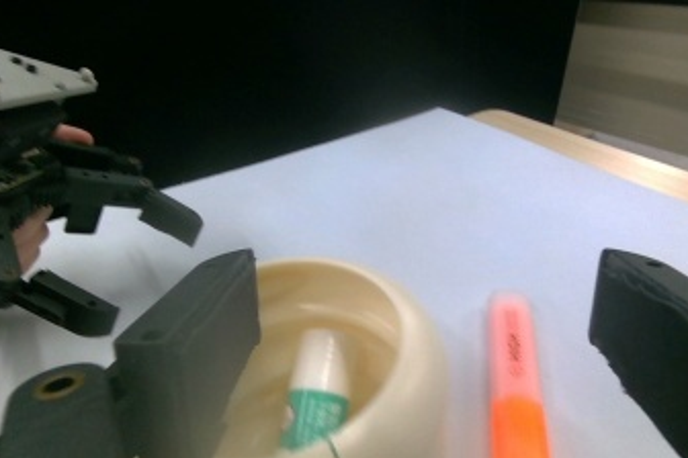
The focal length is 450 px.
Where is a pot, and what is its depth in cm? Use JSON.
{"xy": [383, 338], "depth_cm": 17.1}
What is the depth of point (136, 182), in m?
0.285
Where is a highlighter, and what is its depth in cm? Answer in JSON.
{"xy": [517, 399], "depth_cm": 20.9}
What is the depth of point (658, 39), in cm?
133.3
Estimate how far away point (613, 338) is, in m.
0.090
